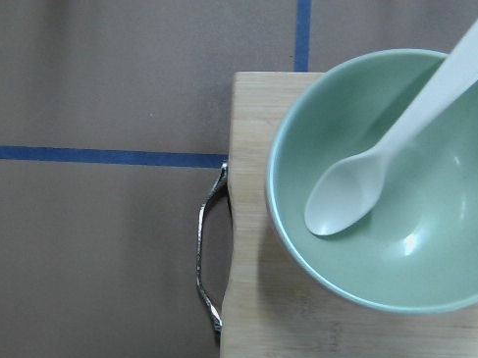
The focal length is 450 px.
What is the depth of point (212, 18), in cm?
33.9
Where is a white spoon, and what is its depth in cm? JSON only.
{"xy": [346, 191], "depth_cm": 26.4}
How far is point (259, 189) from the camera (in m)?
0.303
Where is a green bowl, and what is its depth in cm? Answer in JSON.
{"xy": [434, 247], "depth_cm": 26.0}
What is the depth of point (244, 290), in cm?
29.6
